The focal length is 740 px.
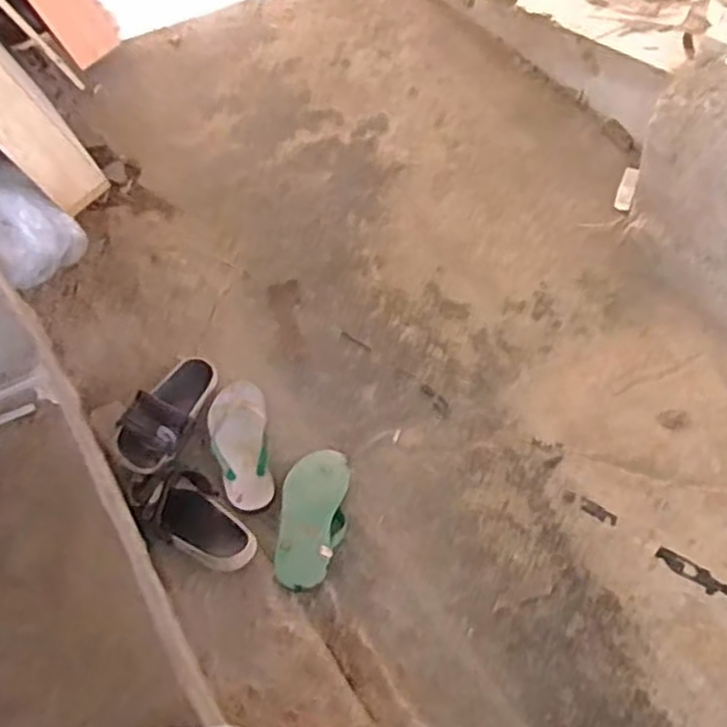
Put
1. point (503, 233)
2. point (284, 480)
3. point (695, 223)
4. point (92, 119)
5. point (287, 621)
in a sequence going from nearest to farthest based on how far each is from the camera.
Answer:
point (287, 621) → point (284, 480) → point (695, 223) → point (503, 233) → point (92, 119)

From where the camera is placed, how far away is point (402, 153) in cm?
173.5

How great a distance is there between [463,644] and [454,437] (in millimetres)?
354

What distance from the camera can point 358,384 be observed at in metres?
1.355

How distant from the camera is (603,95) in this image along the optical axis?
1746 millimetres

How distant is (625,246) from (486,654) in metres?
0.871

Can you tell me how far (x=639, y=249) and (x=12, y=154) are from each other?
1209mm

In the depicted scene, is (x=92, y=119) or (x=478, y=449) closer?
(x=478, y=449)

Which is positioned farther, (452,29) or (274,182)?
(452,29)

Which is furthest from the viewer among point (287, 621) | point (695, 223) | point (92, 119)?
point (92, 119)

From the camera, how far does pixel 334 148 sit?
175.5 cm

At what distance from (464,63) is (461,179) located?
0.437 metres

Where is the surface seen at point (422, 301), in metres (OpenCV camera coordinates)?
(0.116, -0.122, 1.458)

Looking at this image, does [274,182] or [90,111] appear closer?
[274,182]

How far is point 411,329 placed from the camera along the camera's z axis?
55.99 inches

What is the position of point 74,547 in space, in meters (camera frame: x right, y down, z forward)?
(-0.323, 0.206, 0.830)

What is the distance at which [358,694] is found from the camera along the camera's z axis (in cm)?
102.1

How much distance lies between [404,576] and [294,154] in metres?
1.045

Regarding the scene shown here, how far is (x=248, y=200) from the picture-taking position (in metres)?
1.654

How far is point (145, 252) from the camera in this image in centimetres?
153.7

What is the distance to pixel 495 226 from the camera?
1.586 metres

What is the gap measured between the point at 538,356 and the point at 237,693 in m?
0.773

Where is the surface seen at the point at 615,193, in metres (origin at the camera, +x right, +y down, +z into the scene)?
(0.545, -0.369, 1.605)
